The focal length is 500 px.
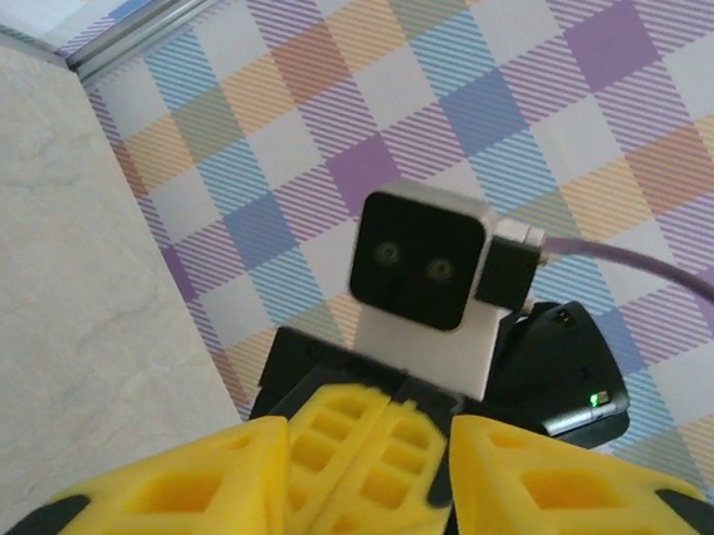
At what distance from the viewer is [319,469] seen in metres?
0.118

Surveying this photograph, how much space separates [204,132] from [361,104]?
23.7 centimetres

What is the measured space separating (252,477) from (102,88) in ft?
2.726

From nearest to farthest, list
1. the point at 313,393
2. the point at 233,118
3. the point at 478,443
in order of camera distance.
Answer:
the point at 478,443, the point at 313,393, the point at 233,118

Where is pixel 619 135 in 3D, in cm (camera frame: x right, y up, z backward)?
(33.6, 17.0, -61.8)

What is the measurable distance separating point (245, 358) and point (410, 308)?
0.617 m

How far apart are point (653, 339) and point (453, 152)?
360 mm

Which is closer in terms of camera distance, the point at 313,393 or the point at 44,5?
the point at 313,393

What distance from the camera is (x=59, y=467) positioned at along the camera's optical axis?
41.1 cm

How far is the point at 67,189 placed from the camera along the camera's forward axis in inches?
22.24

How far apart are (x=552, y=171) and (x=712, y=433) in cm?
40.1

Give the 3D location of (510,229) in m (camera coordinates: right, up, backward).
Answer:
(0.047, 0.012, -0.150)

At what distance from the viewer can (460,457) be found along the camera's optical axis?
0.085 metres

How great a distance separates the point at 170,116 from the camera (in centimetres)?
73.1

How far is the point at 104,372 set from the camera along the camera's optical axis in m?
0.498

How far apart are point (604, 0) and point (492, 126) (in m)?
0.207

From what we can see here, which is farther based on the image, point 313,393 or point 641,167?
point 641,167

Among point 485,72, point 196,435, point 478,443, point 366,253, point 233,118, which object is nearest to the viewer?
point 478,443

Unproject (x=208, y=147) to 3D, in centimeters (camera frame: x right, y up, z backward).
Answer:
(-21.9, 17.7, -72.5)

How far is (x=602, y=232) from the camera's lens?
63.3 cm

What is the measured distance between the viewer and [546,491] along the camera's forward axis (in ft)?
0.234

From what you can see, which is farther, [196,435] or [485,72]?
[485,72]

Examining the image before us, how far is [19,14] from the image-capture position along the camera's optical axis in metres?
0.596
